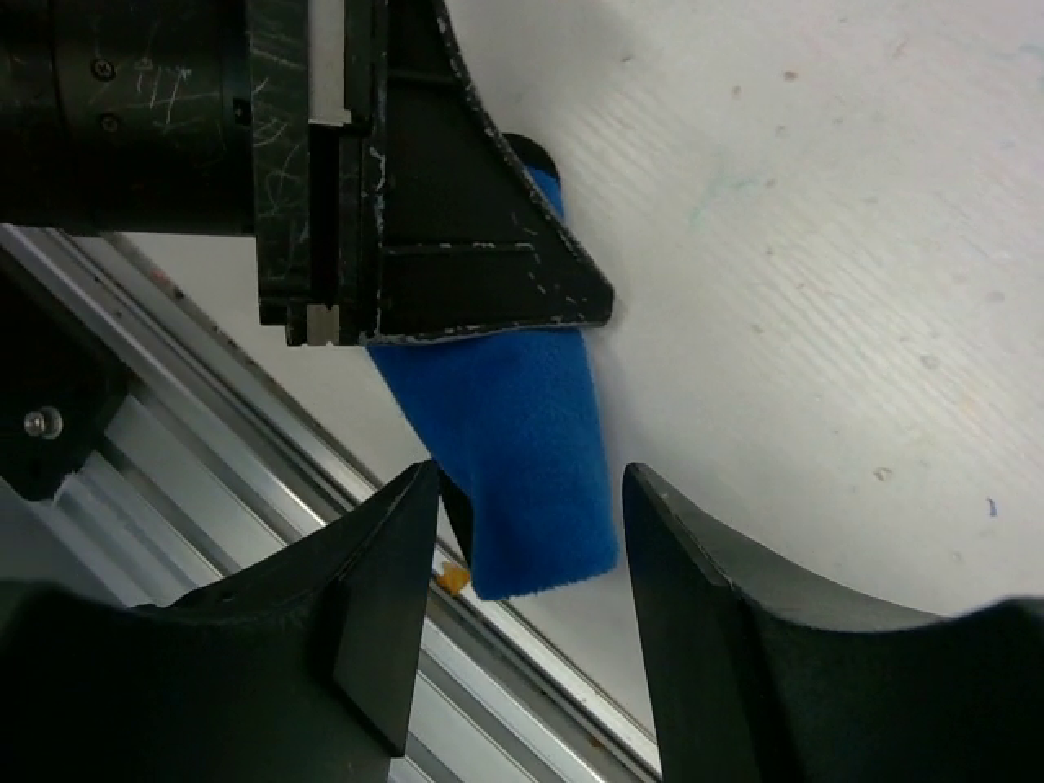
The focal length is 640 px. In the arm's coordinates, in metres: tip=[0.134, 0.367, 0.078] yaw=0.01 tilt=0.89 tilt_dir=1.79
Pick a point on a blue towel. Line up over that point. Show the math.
Blue towel: pixel (501, 406)
Where the gripper would land: (557, 464)
Offset right in the image: about -0.016 m
Offset up in the image: about 0.016 m
Image right, in the arm's axes = (cos(yaw), sin(yaw)) = (cos(0.01), sin(0.01)) = (1.000, 0.010)
Image up, in the arm's axes = (-sin(yaw), cos(yaw)) = (-0.010, 1.000)
Move = offset right * image right + offset up * image up = -0.016 * (1.000, 0.010) + 0.016 * (-0.010, 1.000) = (-0.016, 0.016) m
Goal = tip + move = (0.134, 0.367) + (-0.016, 0.016) = (0.118, 0.383) m
Distance to move = sqrt((-0.016)^2 + 0.016^2) = 0.023 m
Lined up already (within 0.02 m)? 0.023 >= 0.02, so no
